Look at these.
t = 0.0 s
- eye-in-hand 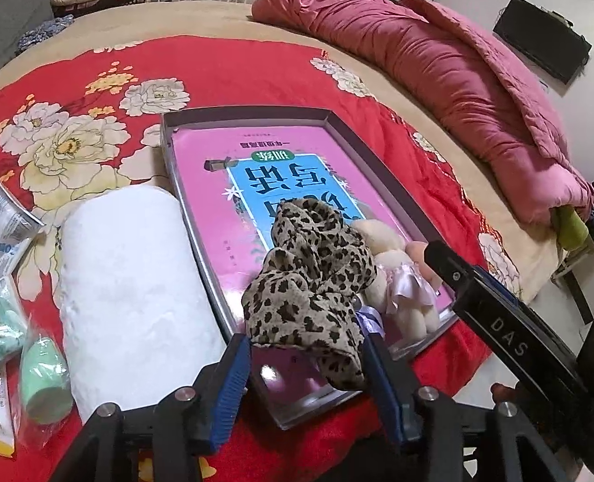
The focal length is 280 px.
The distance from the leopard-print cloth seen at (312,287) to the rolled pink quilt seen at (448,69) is 731 millimeters.
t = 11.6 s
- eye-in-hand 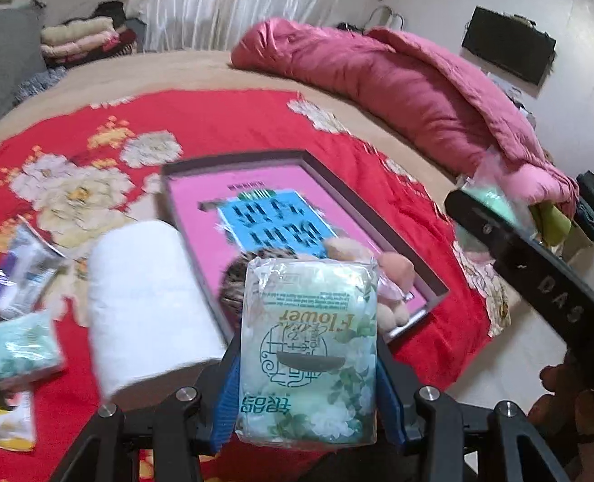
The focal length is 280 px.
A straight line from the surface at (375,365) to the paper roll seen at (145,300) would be 131 millimeters long.
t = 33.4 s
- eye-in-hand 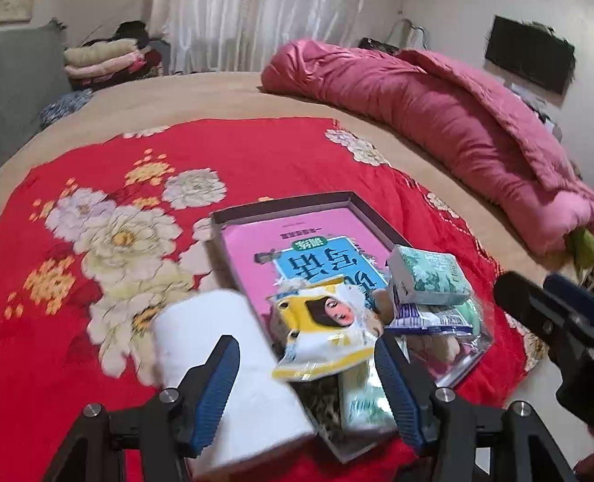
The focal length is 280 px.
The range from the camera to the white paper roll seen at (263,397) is 149 millimeters.
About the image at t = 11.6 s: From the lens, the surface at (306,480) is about 160 millimeters away.
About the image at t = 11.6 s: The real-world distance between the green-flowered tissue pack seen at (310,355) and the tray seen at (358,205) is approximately 292 millimeters.
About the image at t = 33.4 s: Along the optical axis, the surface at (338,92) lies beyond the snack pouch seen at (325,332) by 758 millimeters.
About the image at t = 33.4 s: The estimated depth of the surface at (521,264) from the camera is 420 millimeters.
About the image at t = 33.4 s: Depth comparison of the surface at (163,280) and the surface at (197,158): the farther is the surface at (197,158).
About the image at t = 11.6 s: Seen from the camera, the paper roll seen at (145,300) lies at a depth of 144 millimeters.
